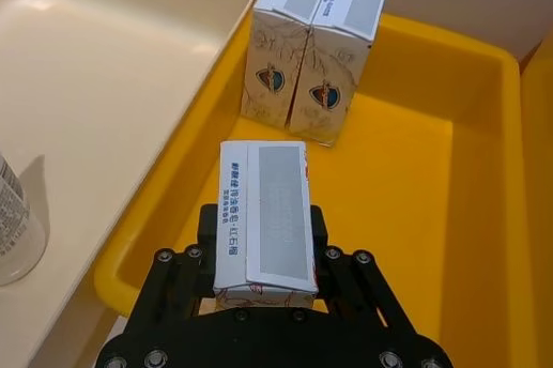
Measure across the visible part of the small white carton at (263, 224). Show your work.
True size ≈ 3.3 cm
Edge pixels: (217, 224), (310, 224)
Size in pixels = 310 - 217 = 93 px
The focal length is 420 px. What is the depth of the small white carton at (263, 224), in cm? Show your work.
Depth = focal length · true size / size in pixels = 420 · 3.3 / 93 = 14.9 cm
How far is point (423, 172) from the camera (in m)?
0.299
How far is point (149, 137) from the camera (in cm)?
30.6
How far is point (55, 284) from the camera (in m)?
0.240
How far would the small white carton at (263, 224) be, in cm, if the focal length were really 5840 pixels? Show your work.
Depth = focal length · true size / size in pixels = 5840 · 3.3 / 93 = 207.2 cm
